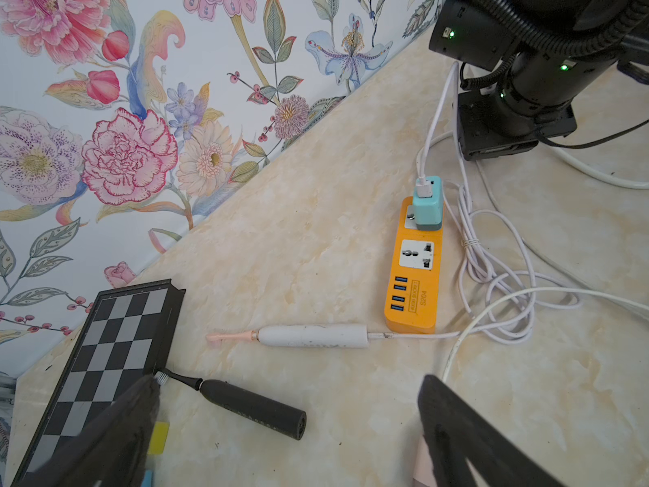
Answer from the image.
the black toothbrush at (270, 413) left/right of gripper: left
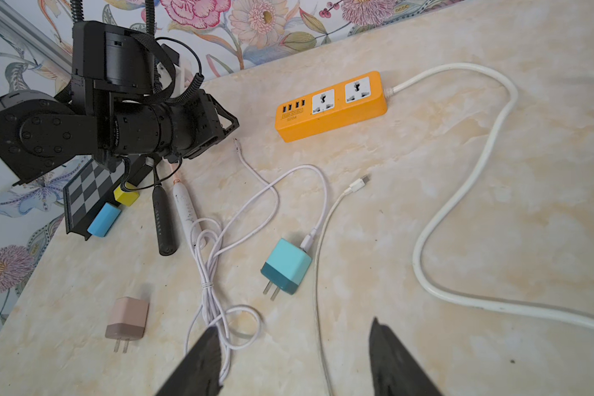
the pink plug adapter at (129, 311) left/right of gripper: left
